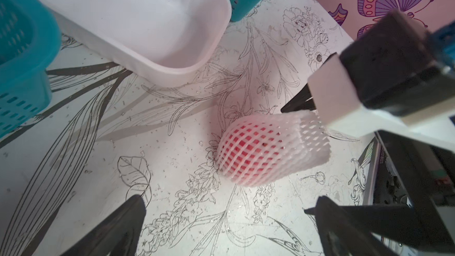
To reach the white tray at 148,9, the hand has to go left.
To reach the teal perforated plastic basket at 25,34, the hand has to go left.
Aligning the fingers with the white tray at 148,9, as seen in the wrist camera, takes a vertical move of 9.2 cm up.
To bring the jaws onto the teal perforated plastic basket at 25,34 vertically in the wrist view, the gripper should travel 7.5 cm up.
The gripper's remaining advance to be level with the white tray at 148,9 is 24.0 cm.
The gripper's remaining advance to be level with the teal perforated plastic basket at 25,34 is 6.9 cm.
